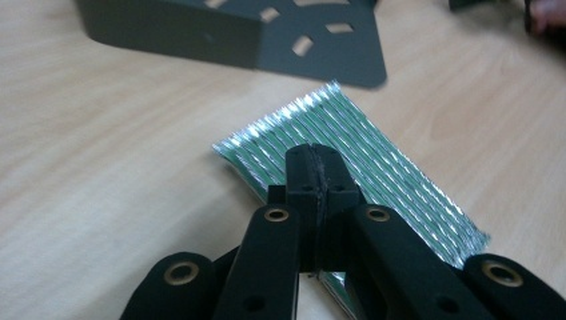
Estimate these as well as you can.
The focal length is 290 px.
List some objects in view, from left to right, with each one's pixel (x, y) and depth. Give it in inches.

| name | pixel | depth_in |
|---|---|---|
| green foil packet | [301, 120] | 6.9 |
| dark grey metal bracket | [326, 40] | 9.2 |

